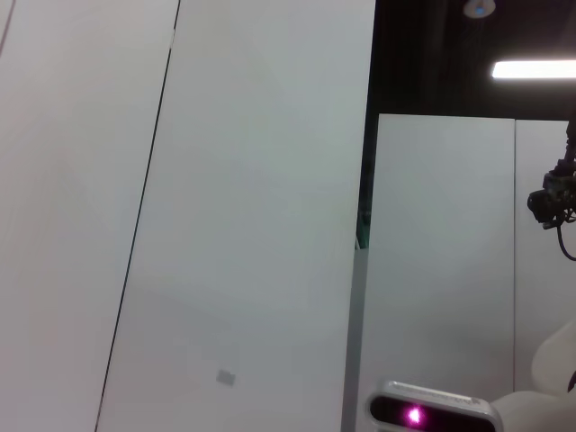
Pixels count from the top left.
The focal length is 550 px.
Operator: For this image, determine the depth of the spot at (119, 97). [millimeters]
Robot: 896
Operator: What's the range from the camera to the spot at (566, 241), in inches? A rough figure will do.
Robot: 58
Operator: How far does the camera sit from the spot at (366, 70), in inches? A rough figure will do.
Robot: 43
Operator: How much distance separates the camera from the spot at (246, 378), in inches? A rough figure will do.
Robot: 36
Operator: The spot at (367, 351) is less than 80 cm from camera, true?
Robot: no
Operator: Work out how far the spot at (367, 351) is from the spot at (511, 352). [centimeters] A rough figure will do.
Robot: 36
